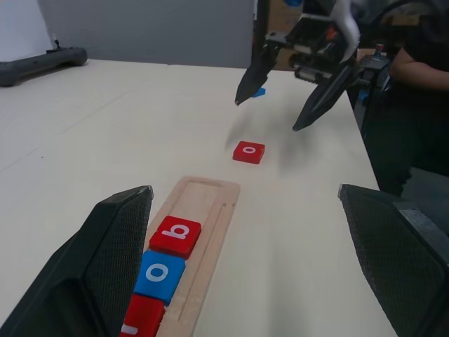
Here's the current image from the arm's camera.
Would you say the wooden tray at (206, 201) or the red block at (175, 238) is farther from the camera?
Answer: Farther: the wooden tray
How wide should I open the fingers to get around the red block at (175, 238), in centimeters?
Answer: It measures about 3.1 cm.
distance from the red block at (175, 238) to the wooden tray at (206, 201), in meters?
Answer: I get 0.054 m.
